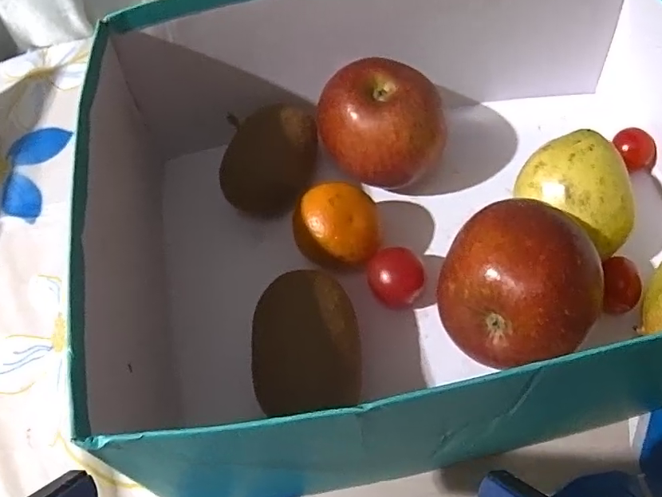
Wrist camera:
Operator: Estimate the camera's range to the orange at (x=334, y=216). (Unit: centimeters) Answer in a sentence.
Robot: The orange at (x=334, y=216) is at a depth of 25.9 centimeters.
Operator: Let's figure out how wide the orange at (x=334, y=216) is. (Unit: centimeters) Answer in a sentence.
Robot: To fit around the orange at (x=334, y=216), the fingers should spread 3.9 centimeters.
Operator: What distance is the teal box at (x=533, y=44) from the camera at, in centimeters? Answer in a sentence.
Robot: The teal box at (x=533, y=44) lies at roughly 28.6 centimeters from the camera.
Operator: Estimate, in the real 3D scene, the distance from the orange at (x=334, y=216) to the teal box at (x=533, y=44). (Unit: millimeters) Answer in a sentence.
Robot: The distance separating the orange at (x=334, y=216) and the teal box at (x=533, y=44) is roughly 164 millimeters.
